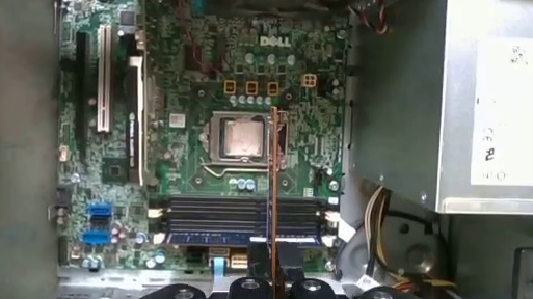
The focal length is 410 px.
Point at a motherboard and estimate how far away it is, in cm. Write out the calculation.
Position in the image: (167, 96)
Opposite edges: (60, 120), (343, 135)
Apparent size = √((343 - 60)² + (135 - 120)²) = 283 px
True size ≈ 24.4 cm
Depth = focal length × true size / apparent size = 410 × 24.4 / 283 = 35.3 cm
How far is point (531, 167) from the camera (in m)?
0.220
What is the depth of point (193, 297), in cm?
10.9
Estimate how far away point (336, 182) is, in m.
0.363
